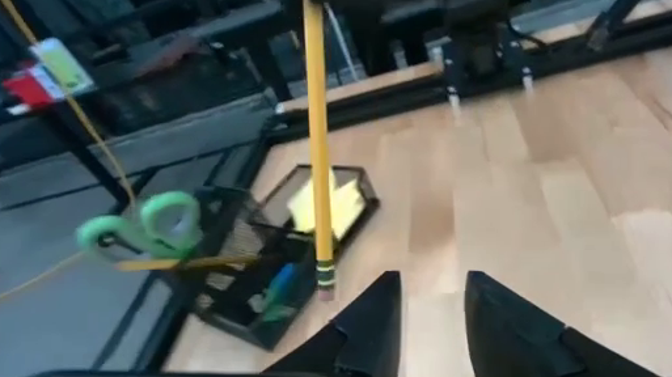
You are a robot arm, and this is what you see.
- Which way is the black organizer near column 241, row 309 from the hand, and how far along each of the hand's axes, in cm?
= 15.7 left, then 16.5 down, then 25.1 forward
